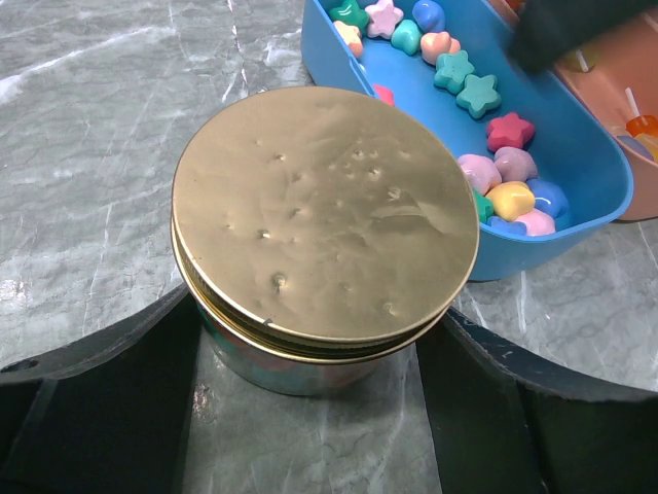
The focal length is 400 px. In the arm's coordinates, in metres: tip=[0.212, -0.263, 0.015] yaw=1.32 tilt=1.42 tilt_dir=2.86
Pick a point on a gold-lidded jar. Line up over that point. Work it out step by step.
Gold-lidded jar: pixel (325, 226)
Going straight down, the gripper lands at: (311, 297)
Gap right in the picture ≈ -0.006 m, after correcting for the viewing angle (in raw pixels, the point is right of the landing spot)
Gap up in the picture ≈ -0.005 m, after correcting for the viewing angle (in raw pixels, the point is above the landing spot)
Picture right, in the arm's axes = (cos(yaw), sin(yaw)) = (cos(1.32), sin(1.32)) = (0.248, 0.969)
Picture up, in the arm's axes = (-sin(yaw), cos(yaw)) = (-0.969, 0.248)
Move = gap right * picture right + gap up * picture up = -0.006 * (0.248, 0.969) + (-0.005) * (-0.969, 0.248) = (0.003, -0.007) m
New position = tip + move = (0.212, -0.263) + (0.003, -0.007) = (0.215, -0.270) m
Length of the move = sqrt(0.003^2 + (-0.007)^2) = 0.008 m
Already lined up (within 0.02 m)? 0.008 < 0.02, so yes
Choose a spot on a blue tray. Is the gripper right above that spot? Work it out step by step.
Blue tray: pixel (577, 154)
Going straight down, the gripper lands at: (311, 297)
Gap right in the picture ≈ 0.124 m
Gap up in the picture ≈ 0.079 m
Picture right, in the arm's axes = (cos(yaw), sin(yaw)) = (cos(1.32), sin(1.32)) = (0.248, 0.969)
Picture up, in the arm's axes = (-sin(yaw), cos(yaw)) = (-0.969, 0.248)
Move = gap right * picture right + gap up * picture up = 0.124 * (0.248, 0.969) + 0.079 * (-0.969, 0.248) = (-0.046, 0.140) m
New position = tip + move = (0.212, -0.263) + (-0.046, 0.140) = (0.166, -0.123) m
Length of the move = sqrt((-0.046)^2 + 0.140^2) = 0.147 m
Lined up (within 0.02 m)? 0.147 >= 0.02, so no
